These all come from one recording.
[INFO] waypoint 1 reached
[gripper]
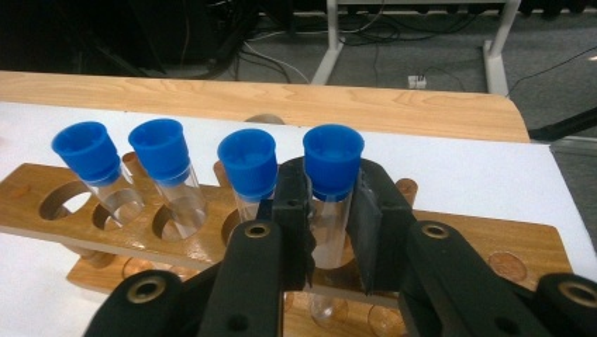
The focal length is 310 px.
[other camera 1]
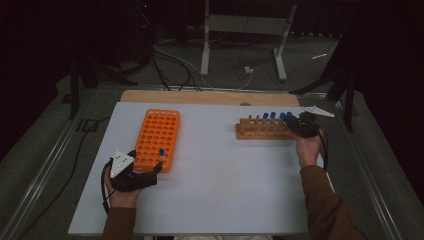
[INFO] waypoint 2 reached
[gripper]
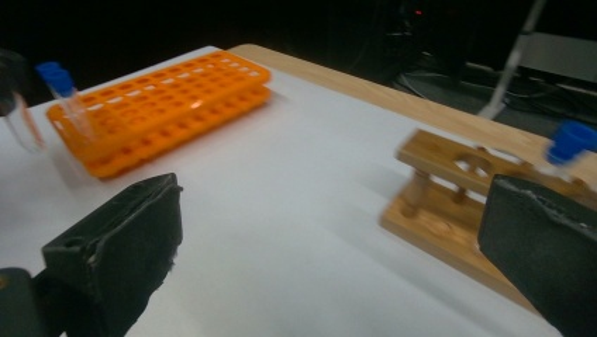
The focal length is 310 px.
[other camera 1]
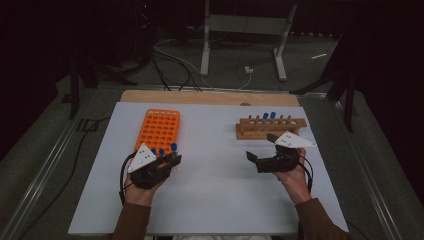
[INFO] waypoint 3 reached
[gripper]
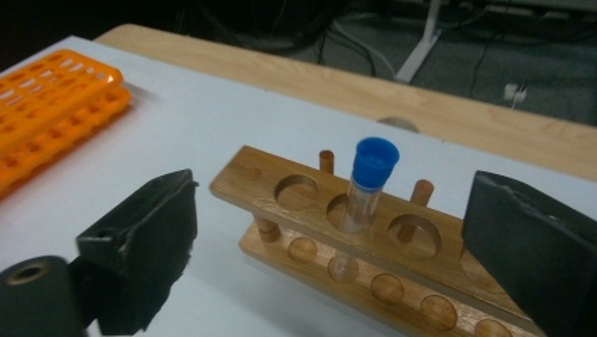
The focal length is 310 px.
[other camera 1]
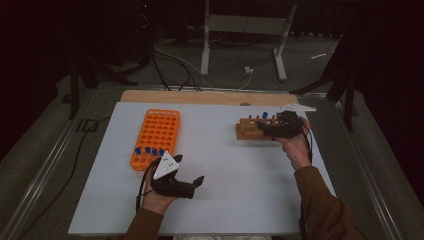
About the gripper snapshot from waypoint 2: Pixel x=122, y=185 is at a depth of 0.3 m.
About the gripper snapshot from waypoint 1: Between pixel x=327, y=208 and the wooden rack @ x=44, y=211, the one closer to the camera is pixel x=327, y=208.
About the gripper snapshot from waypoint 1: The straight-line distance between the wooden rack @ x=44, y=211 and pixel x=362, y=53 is 1.7 m.
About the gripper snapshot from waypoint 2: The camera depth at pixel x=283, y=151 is 0.4 m.
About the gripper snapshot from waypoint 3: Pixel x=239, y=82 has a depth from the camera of 0.4 m.
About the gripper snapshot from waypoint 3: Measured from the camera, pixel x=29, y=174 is 0.3 m away.
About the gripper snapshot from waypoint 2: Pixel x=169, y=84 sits 0.4 m from the camera.
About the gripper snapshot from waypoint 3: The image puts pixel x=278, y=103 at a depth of 0.3 m.
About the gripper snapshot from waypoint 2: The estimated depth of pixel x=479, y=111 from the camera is 1.6 m.
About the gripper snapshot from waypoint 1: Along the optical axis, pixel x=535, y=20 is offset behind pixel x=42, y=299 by 1.5 m.
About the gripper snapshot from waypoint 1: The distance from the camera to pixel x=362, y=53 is 1.6 m.
